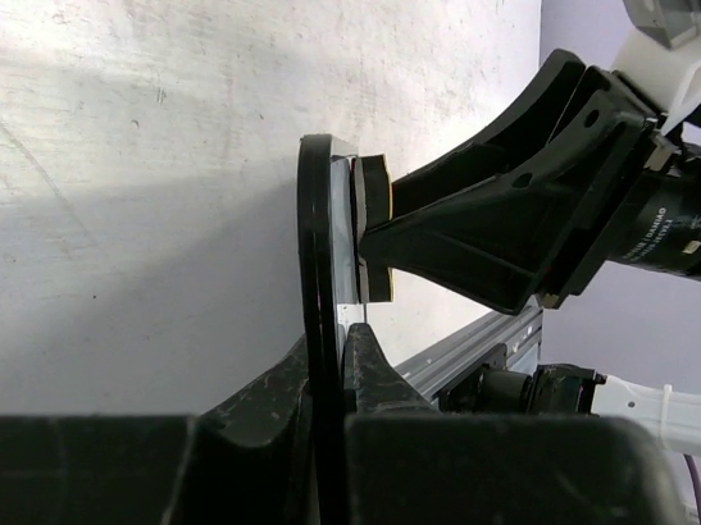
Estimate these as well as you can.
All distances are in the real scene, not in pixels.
Q: How far is the spot at column 678, row 187 away from the spot at column 696, row 170? Reply in plain English.
A: The distance from the spot at column 678, row 187 to the spot at column 696, row 170 is 0.013m.
Q: distance the spot at column 71, row 243 and the spot at column 30, row 5
Reply in plain English.
A: Taking depth into account, the spot at column 71, row 243 and the spot at column 30, row 5 are 0.092m apart.
Q: Could you tell me how far apart the spot at column 230, row 250 and the spot at column 367, row 237 really are? Reply in plain English.
A: In the real scene, the spot at column 230, row 250 and the spot at column 367, row 237 are separated by 0.094m, point to point.
Q: Tell me if the spot at column 30, row 5 is farther away than the spot at column 501, row 405. Yes or no?
A: No.
